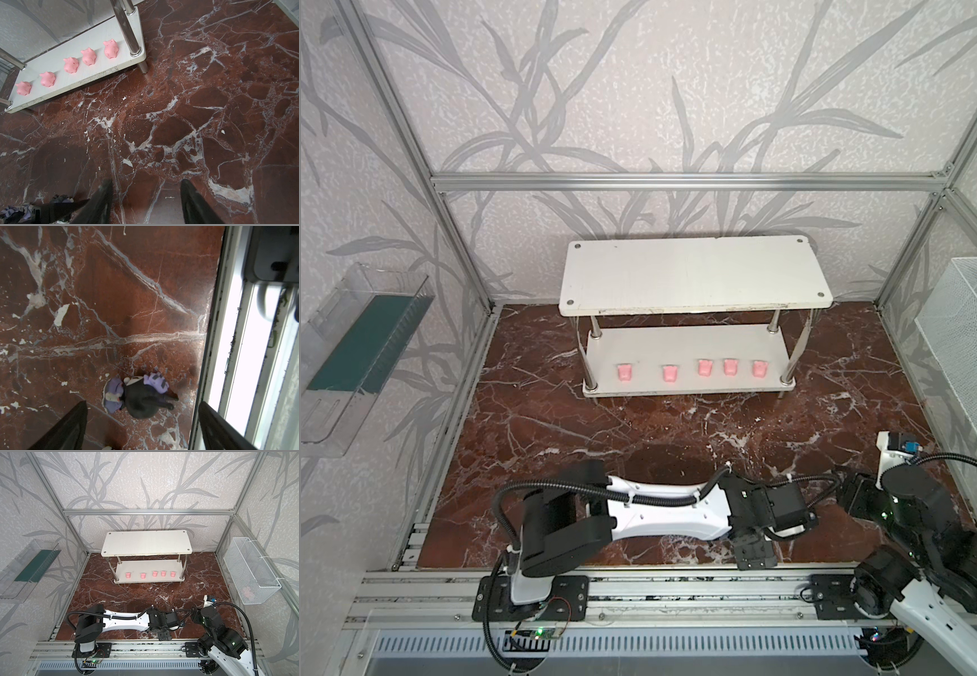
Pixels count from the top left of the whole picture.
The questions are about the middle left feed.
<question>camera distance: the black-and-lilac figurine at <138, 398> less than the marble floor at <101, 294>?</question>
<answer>yep</answer>
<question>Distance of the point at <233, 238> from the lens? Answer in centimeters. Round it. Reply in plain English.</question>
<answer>The estimated depth of the point at <233, 238> from the camera is 11 centimeters.</answer>
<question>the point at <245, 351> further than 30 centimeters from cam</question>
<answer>nope</answer>
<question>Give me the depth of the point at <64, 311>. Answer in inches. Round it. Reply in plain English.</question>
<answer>The point at <64, 311> is at a depth of 5 inches.</answer>
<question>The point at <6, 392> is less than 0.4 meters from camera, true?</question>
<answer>yep</answer>
